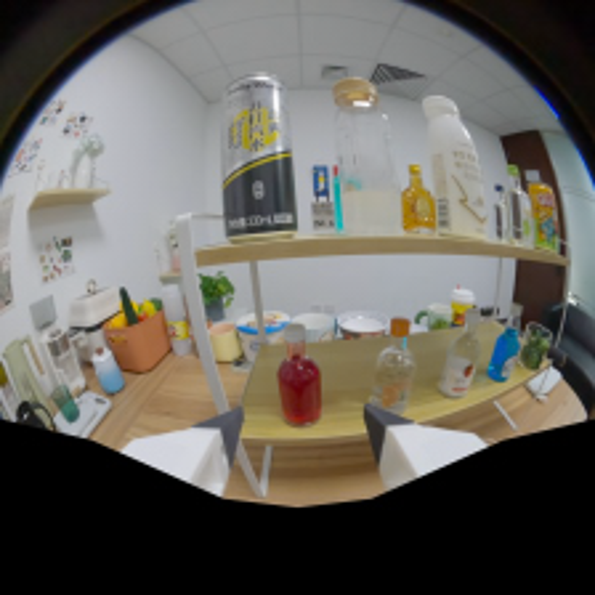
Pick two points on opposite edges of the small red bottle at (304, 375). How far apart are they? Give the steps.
Real span ≈ 3.6 cm
Edges: (277, 375), (320, 375)
Apparent span = 320 - 277 = 43 px
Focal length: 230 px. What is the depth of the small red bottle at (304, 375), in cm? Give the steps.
Depth = focal length · real span / apparent span = 230 · 3.6 / 43 = 19.3 cm
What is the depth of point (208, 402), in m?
0.446
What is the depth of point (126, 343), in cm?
49.4
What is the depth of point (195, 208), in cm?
161.7
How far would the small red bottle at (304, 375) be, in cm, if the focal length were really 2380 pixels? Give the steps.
Depth = focal length · real span / apparent span = 2380 · 3.6 / 43 = 199.3 cm
